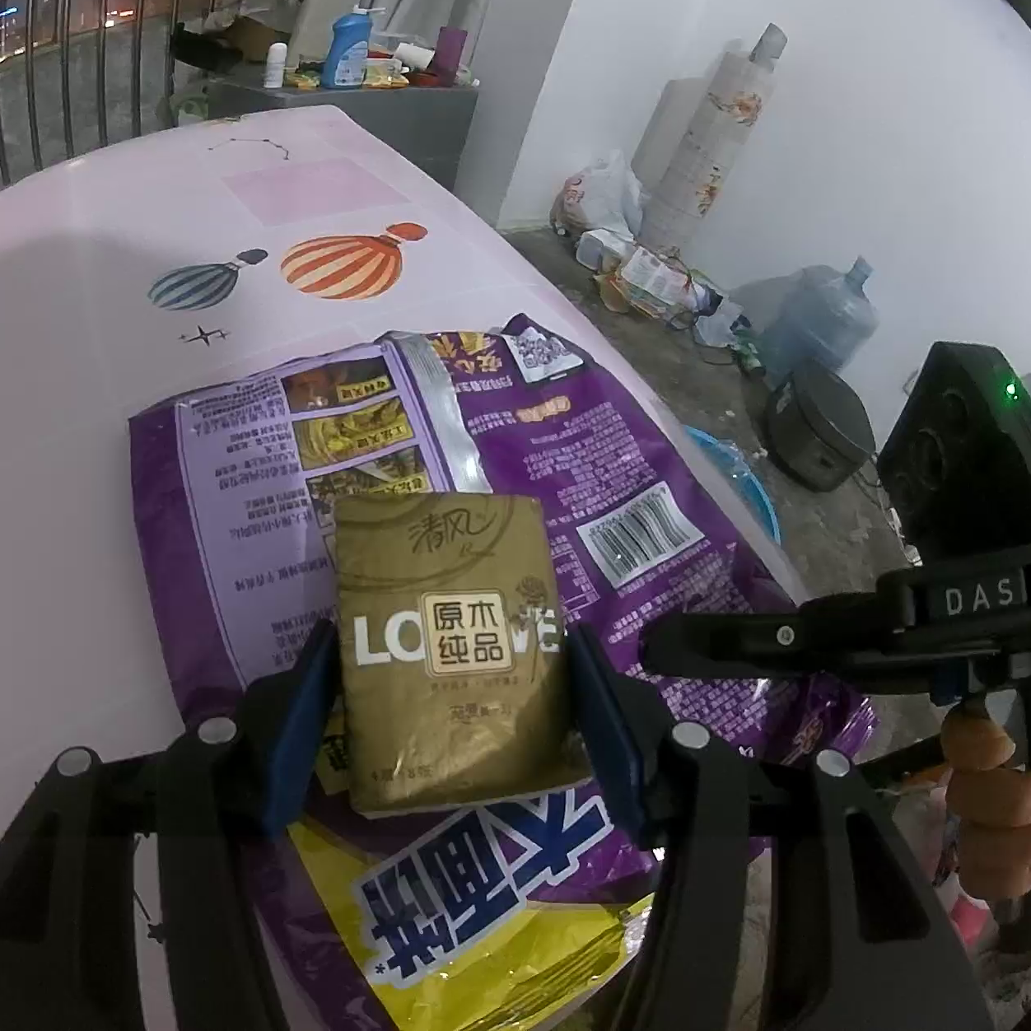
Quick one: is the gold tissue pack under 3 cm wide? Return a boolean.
false

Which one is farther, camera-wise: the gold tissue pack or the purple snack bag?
The purple snack bag lies farther out.

